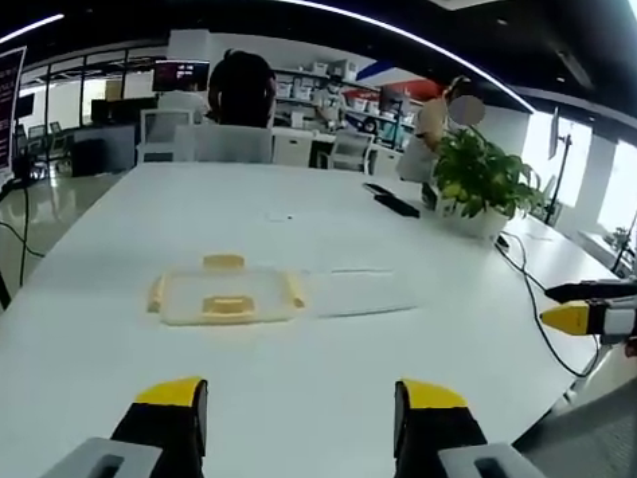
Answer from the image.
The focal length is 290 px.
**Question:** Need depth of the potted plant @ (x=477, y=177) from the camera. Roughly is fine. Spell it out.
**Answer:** Seventy-two centimetres

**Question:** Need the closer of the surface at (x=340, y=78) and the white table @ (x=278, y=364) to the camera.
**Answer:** The white table @ (x=278, y=364)

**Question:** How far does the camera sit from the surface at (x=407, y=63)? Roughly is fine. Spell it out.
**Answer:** Five hundred thirty-one centimetres

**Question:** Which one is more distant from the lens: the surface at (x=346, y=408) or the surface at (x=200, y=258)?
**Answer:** The surface at (x=200, y=258)

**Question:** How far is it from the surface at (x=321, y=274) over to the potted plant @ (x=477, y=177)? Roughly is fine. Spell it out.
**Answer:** Fifty-seven centimetres

